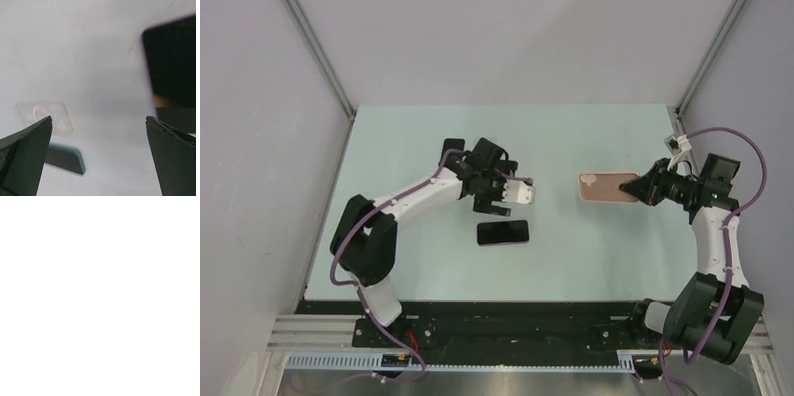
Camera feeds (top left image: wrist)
Q1. Please tell me the depth of the teal-edged phone near (x=64, y=159) as seen from the camera. (Unit: metres) Round it.
A1. 0.37 m

Q2. Estimate the camera's range to point (x=133, y=91). (Unit: metres) Round it.
A2. 0.23 m

Q3. Distance from camera to point (x=141, y=174) minus distance to point (x=32, y=158): what is it (metres)? Round it.
A3. 0.19 m

Q4. How far off is point (x=13, y=130) from whoever took this picture (metres)? Round it.
A4. 0.44 m

Q5. Let me know the depth of point (x=56, y=144). (Unit: metres) Round it.
A5. 0.38 m

Q6. How far do you reckon point (x=141, y=174) is from the teal-edged phone near (x=64, y=159) (metres)? Round it.
A6. 0.18 m

